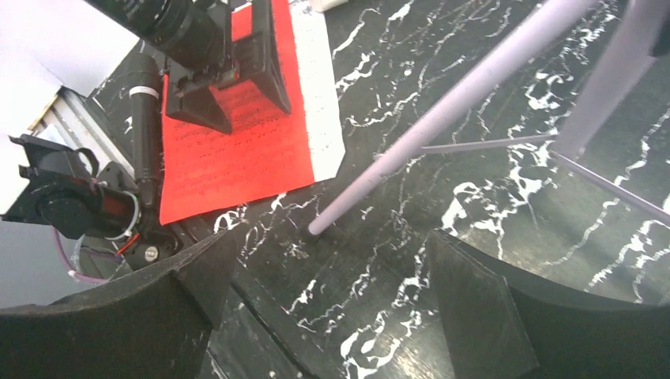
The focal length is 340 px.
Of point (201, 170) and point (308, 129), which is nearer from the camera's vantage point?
point (308, 129)

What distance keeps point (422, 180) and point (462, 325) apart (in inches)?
9.58

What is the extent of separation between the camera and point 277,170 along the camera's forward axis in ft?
1.301

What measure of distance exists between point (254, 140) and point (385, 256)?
0.708 feet

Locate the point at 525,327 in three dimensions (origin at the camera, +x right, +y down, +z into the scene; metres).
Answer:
(0.041, 0.029, 0.073)

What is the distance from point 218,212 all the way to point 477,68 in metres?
0.341

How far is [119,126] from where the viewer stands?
536 mm

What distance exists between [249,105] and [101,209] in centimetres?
21.2

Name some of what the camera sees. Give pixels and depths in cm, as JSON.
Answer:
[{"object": "tripod leg", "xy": [442, 118], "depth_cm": 17.9}]

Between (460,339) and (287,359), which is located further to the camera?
(287,359)

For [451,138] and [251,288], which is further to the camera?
[251,288]

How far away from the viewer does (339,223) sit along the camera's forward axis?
35.8 cm

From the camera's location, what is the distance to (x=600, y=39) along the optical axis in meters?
0.321

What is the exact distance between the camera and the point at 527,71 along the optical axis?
33.6cm

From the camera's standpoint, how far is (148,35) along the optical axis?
0.984 feet

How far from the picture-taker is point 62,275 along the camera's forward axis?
1.560ft

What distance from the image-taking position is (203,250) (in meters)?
0.114

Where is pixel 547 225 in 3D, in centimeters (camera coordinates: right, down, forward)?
(18.2, 2.8, 29.3)
